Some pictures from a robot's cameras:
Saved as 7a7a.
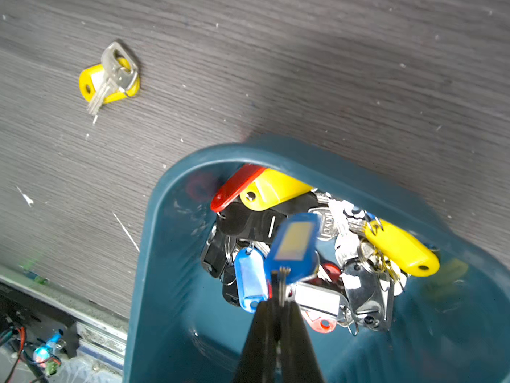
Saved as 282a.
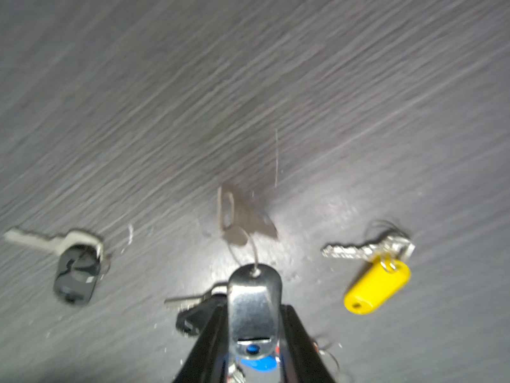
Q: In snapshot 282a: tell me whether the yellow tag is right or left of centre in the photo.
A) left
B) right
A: B) right
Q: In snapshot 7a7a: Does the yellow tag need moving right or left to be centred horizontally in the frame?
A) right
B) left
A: B) left
